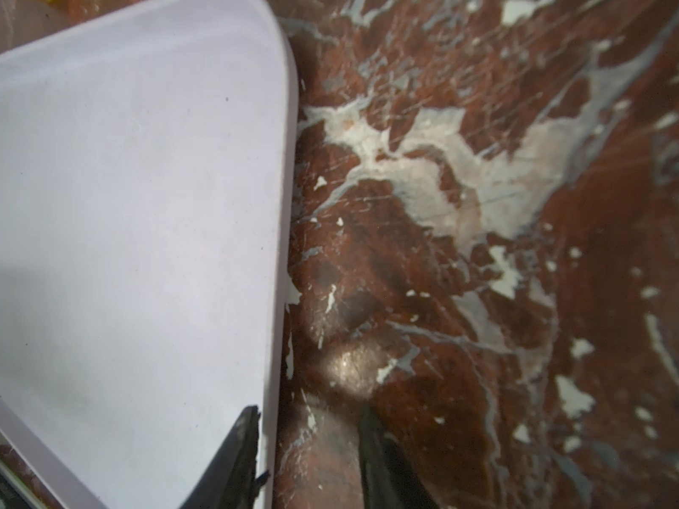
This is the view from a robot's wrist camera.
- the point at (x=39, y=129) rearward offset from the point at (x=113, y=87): 0.030m
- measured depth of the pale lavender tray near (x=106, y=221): 0.138m
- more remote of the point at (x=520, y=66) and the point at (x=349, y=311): the point at (x=349, y=311)
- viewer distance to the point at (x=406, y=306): 0.089m
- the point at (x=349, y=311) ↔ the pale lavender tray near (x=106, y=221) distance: 0.138m
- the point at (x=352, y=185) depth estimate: 0.091m
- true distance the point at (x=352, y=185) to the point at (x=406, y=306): 0.038m
